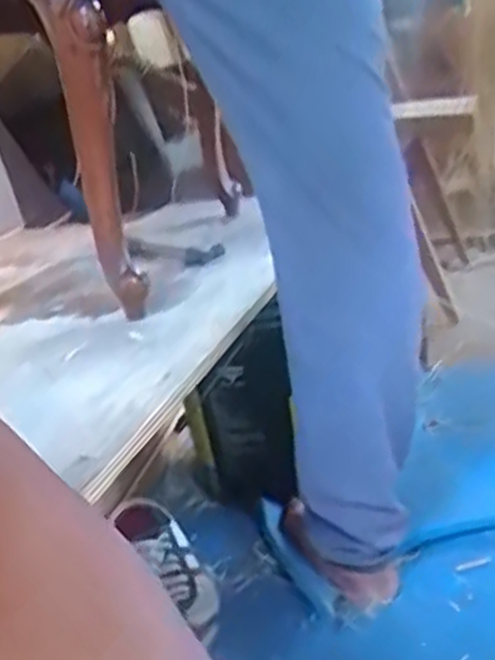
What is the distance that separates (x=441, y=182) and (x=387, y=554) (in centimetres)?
134.1

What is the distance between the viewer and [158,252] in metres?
1.134

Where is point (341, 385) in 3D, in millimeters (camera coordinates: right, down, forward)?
(94, 55, 827)

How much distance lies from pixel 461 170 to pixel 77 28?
1.432 m

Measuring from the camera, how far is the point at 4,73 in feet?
5.421

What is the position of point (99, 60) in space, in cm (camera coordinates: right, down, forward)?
(-12.9, -23.4, 74.1)

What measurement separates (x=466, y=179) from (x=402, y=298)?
1.361 m

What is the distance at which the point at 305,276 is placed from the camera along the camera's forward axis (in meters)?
0.801

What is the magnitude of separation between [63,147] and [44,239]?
0.730 ft

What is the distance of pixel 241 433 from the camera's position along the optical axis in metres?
1.056

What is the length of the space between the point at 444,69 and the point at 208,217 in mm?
725

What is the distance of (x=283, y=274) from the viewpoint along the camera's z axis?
80.6cm

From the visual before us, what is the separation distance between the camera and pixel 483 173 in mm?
1961

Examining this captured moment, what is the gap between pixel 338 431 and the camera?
2.808 feet

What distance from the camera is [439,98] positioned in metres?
1.744

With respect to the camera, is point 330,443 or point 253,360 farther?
point 253,360

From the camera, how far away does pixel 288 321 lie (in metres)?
0.828

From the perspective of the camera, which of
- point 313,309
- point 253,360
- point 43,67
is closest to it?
point 313,309

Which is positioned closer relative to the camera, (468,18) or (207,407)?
(207,407)

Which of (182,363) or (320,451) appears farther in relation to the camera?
(320,451)

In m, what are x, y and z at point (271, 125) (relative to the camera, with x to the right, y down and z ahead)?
(0.022, -0.182, 0.754)

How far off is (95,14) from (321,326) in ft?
1.125

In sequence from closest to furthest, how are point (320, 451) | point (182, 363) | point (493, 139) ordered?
point (182, 363) < point (320, 451) < point (493, 139)
